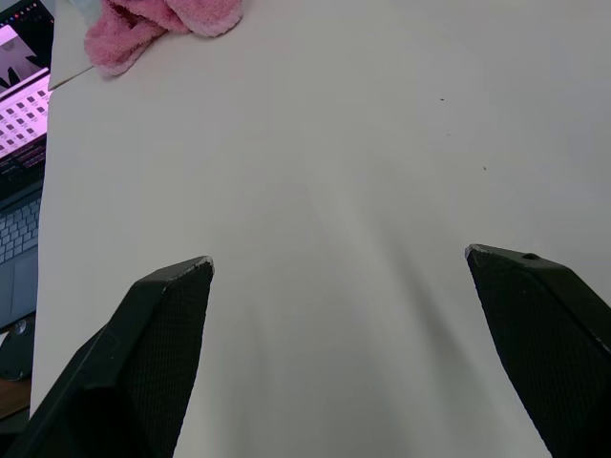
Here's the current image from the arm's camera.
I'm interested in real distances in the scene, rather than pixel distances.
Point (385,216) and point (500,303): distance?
The distance separating point (385,216) and point (500,303) is roughly 3.9 inches.
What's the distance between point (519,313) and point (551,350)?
The real-world distance between point (519,313) and point (551,350) is approximately 0.4 inches.
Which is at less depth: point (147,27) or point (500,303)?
Of the two, point (147,27) and point (500,303), the one nearest the camera is point (500,303).
